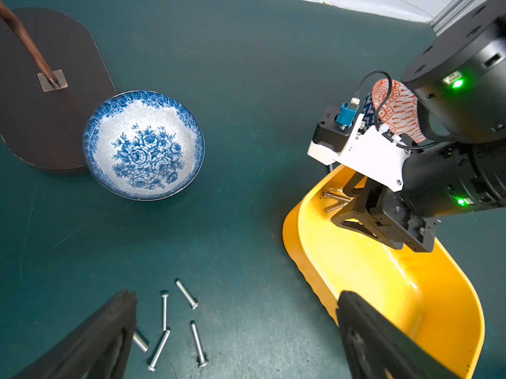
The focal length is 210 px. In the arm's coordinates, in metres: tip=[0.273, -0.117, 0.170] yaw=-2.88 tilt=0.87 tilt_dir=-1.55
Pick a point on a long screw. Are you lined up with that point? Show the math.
Long screw: at (165, 294)
Spot straight below the gripper: (199, 283)
Gap right in the image ~ -0.036 m
Gap up in the image ~ -0.009 m
Image right, in the arm's axes = (cos(yaw), sin(yaw)) = (cos(-2.88), sin(-2.88)) = (-0.966, -0.259)
Image up, in the arm's axes = (-sin(yaw), cos(yaw)) = (0.259, -0.966)
Move = gap right * image right + gap up * image up = -0.036 * (-0.966, -0.259) + (-0.009) * (0.259, -0.966) = (0.032, 0.018) m
Target = tip + move = (0.273, -0.117) + (0.032, 0.018) = (0.305, -0.099) m
Distance to move = sqrt(0.032**2 + 0.018**2) = 0.037 m
Lined up (within 0.02 m)? 0.037 >= 0.02, so no
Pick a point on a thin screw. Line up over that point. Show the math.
Thin screw: at (191, 299)
Spot straight below the gripper: (199, 283)
Gap right in the image ~ -0.009 m
Gap up in the image ~ -0.014 m
Image right, in the arm's axes = (cos(yaw), sin(yaw)) = (cos(-2.88), sin(-2.88)) = (-0.966, -0.259)
Image up, in the arm's axes = (-sin(yaw), cos(yaw)) = (0.259, -0.966)
Move = gap right * image right + gap up * image up = -0.009 * (-0.966, -0.259) + (-0.014) * (0.259, -0.966) = (0.005, 0.016) m
Target = tip + move = (0.273, -0.117) + (0.005, 0.016) = (0.278, -0.101) m
Distance to move = sqrt(0.005**2 + 0.016**2) = 0.017 m
Already lined up (within 0.02 m)? 0.017 < 0.02, so yes
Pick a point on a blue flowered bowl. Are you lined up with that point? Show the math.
Blue flowered bowl: at (142, 137)
Spot straight below the gripper: (199, 283)
Gap right in the image ~ -0.080 m
Gap up in the image ~ 0.154 m
Image right, in the arm's axes = (cos(yaw), sin(yaw)) = (cos(-2.88), sin(-2.88)) = (-0.966, -0.259)
Image up, in the arm's axes = (-sin(yaw), cos(yaw)) = (0.259, -0.966)
Move = gap right * image right + gap up * image up = -0.080 * (-0.966, -0.259) + 0.154 * (0.259, -0.966) = (0.117, -0.128) m
Target = tip + move = (0.273, -0.117) + (0.117, -0.128) = (0.390, -0.245) m
Distance to move = sqrt(0.117**2 + (-0.128)**2) = 0.173 m
Lined up (within 0.02 m)? 0.173 >= 0.02, so no
